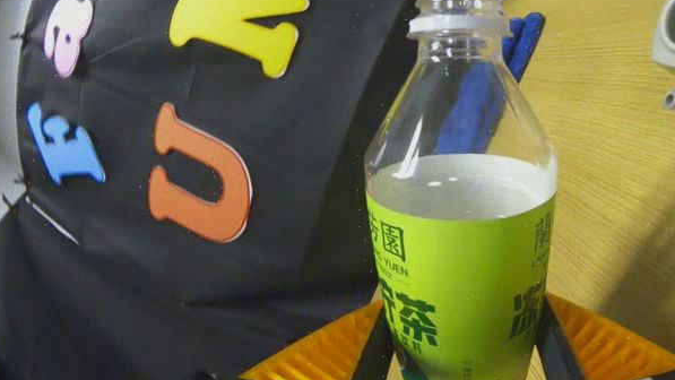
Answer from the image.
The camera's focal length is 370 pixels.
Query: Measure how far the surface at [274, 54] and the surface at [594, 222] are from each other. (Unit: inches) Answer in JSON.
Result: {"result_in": 21.9}
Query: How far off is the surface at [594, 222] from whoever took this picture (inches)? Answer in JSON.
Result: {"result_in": 7.4}
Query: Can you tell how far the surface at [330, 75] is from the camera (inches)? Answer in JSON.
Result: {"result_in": 22.8}
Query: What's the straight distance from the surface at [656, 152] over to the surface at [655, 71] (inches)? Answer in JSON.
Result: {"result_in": 2.8}
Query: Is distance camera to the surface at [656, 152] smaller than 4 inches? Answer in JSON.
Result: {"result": false}
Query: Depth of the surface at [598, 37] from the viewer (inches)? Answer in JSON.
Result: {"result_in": 8.9}
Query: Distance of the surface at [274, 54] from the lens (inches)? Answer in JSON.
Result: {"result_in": 22.7}
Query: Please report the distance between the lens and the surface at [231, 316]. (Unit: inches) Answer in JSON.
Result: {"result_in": 33.2}
